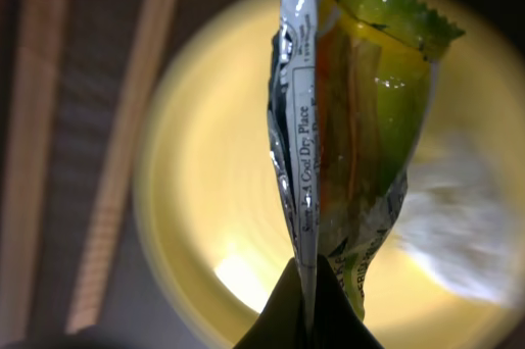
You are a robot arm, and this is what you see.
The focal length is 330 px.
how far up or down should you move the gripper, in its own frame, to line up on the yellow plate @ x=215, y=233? Down 0.035 m.
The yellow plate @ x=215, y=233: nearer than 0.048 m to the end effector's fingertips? No.
